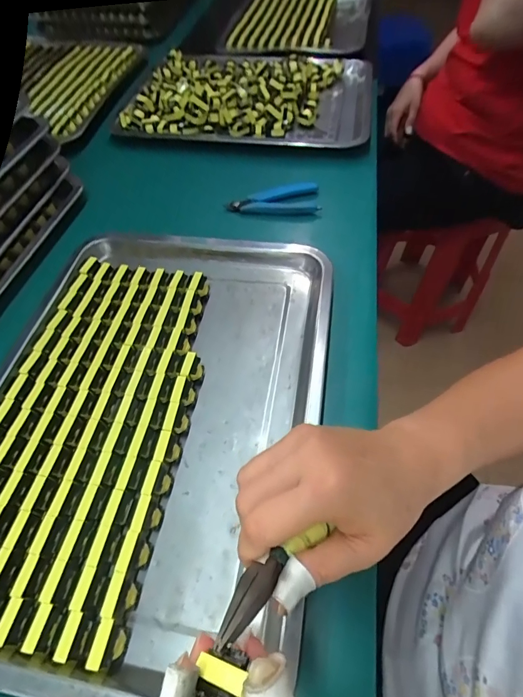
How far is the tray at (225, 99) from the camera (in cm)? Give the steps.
Endpoints: (118, 112), (370, 127)
Real span ≈ 40.4 cm
Span in the image = √((370 − 118)² + (127 − 112)²) = 252 px
Focal length ≈ 380 px
Distance = focal length × real span / span in the image = 380 × 40.4 / 252 = 60.9 cm
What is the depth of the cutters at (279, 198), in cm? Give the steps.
Endpoints: (225, 205), (316, 199)
Real span ≈ 11.5 cm
Span in the image = √((316 − 225)² + (205 − 199)²) = 91 px
Distance = focal length × real span / span in the image = 380 × 11.5 / 91 = 48.0 cm
